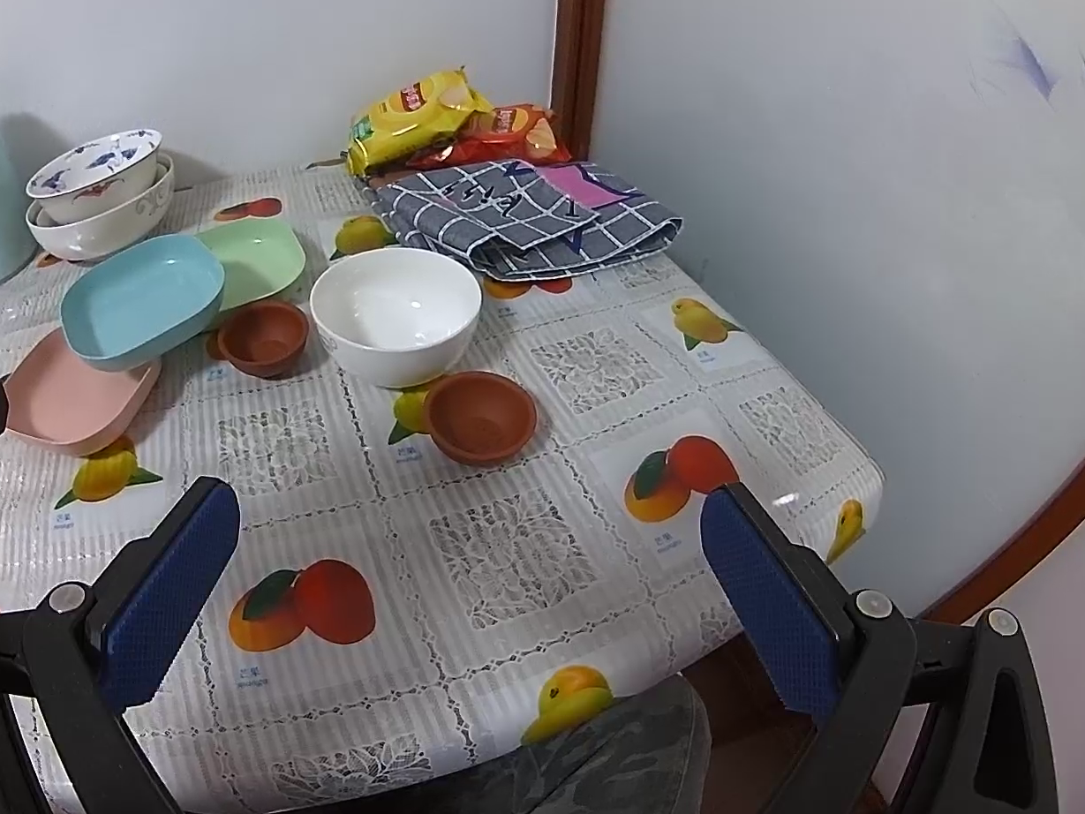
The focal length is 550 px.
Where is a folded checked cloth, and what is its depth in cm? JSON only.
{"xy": [531, 222], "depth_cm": 52.6}
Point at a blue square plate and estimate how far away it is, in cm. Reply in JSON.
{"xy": [143, 298], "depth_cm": 40.5}
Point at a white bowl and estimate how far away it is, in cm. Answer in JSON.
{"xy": [396, 312], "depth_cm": 43.2}
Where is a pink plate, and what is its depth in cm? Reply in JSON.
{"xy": [83, 395], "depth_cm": 35.3}
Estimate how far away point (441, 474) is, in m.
0.335
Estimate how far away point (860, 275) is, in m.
0.434
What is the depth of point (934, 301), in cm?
35.6
